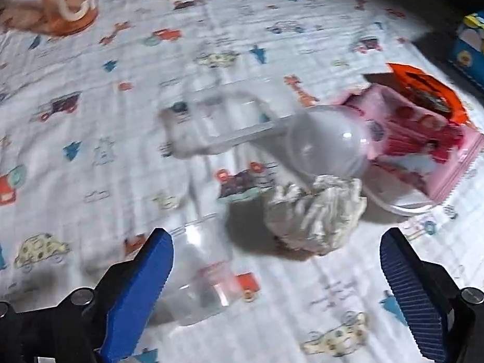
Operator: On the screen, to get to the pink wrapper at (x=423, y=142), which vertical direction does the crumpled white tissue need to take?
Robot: Up.
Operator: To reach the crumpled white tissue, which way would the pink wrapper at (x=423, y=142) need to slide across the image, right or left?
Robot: Left.
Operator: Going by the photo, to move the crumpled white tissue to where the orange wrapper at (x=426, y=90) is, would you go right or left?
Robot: Right.
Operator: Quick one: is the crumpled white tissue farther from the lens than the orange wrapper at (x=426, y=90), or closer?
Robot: Closer.
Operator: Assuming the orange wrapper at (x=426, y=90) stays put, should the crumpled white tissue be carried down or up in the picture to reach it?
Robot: Up.
